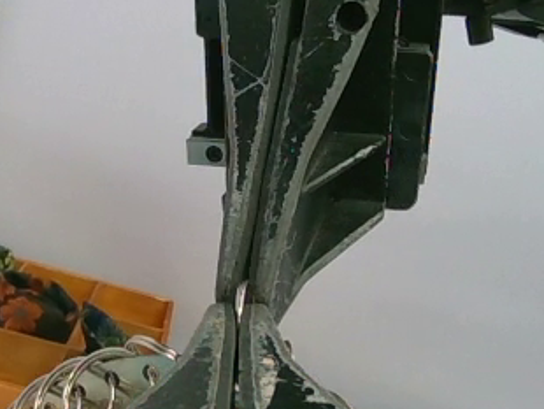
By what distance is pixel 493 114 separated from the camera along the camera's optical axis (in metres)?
0.704

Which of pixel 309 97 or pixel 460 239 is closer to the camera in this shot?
pixel 309 97

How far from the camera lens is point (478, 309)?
2.389ft

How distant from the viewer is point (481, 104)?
70.6 centimetres

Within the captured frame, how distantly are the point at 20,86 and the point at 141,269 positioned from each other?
0.278 m

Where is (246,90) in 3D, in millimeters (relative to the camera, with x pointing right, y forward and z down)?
(-6, 172, -28)

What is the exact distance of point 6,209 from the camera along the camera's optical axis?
885 millimetres

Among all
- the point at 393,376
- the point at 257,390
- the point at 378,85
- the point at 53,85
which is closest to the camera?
the point at 257,390

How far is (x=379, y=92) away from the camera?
0.197 m

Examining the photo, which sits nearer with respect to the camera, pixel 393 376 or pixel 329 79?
pixel 329 79

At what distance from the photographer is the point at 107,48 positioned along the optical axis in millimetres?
816

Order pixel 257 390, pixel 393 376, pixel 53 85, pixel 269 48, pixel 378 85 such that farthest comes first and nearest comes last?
pixel 53 85
pixel 393 376
pixel 378 85
pixel 269 48
pixel 257 390

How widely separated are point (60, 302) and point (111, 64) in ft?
1.014

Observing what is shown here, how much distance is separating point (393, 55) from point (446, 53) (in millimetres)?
549

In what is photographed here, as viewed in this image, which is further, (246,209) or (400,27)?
(400,27)

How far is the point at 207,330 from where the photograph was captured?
4.90 inches

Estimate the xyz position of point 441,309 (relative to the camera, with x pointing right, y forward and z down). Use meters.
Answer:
(0.182, 0.739, 0.114)

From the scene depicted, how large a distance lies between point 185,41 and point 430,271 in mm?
376

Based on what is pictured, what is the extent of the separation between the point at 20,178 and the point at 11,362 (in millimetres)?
336

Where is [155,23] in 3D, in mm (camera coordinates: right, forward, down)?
(-135, 796, -209)

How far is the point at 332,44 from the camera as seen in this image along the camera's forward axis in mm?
173

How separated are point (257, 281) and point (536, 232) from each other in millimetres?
616

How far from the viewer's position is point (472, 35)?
0.278 meters
